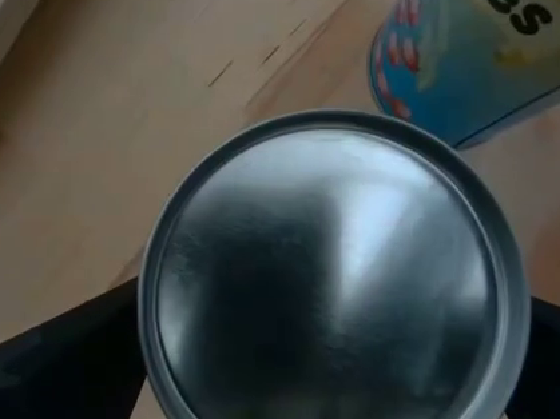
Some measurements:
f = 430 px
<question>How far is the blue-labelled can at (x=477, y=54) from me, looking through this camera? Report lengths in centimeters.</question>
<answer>I'd estimate 11.8 centimeters.</answer>
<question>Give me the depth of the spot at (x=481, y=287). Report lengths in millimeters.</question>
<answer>77 millimeters from the camera.</answer>
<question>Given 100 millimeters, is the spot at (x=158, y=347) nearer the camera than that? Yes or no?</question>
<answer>Yes</answer>
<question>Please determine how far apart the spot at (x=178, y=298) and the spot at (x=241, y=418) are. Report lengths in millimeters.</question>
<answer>I get 24 millimeters.</answer>
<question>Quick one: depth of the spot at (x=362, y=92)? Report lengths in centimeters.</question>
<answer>Estimated at 18.4 centimeters.</answer>
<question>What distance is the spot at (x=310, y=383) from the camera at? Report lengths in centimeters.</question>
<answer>I'd estimate 7.5 centimeters.</answer>
